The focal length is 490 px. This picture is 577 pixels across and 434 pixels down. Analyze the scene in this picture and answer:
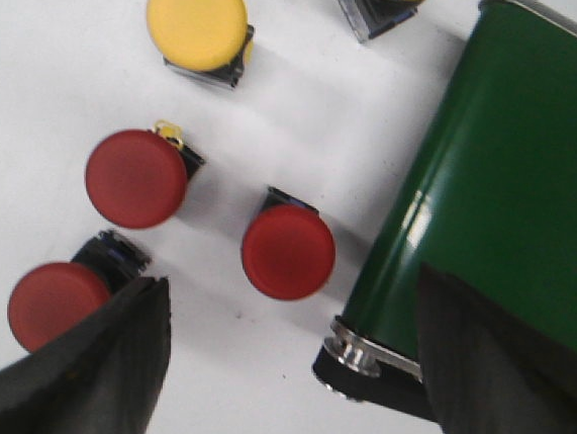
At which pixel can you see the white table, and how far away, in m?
(49, 94), 0.256 m

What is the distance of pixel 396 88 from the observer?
270mm

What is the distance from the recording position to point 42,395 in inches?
2.68

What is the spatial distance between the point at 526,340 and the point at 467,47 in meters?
0.163

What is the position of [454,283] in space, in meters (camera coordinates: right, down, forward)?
(0.037, 0.015, 0.110)

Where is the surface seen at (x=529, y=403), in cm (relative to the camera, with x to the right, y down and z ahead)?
(3.6, 2.7, 7.5)

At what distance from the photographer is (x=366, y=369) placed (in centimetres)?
21.2

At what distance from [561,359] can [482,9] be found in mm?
180

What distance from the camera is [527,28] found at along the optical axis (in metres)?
0.202

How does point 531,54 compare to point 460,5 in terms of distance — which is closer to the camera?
point 531,54

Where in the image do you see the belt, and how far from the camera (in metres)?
(515, 175), 0.209 metres

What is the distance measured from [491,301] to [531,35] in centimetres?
15.0

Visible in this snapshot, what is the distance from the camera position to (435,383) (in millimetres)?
111

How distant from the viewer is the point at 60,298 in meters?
0.195

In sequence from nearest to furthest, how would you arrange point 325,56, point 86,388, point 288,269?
point 86,388, point 288,269, point 325,56

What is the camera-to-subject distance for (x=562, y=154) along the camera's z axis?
210 millimetres

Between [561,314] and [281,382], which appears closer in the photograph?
[561,314]

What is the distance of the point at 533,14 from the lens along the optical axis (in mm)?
201

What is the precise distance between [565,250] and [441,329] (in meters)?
0.136
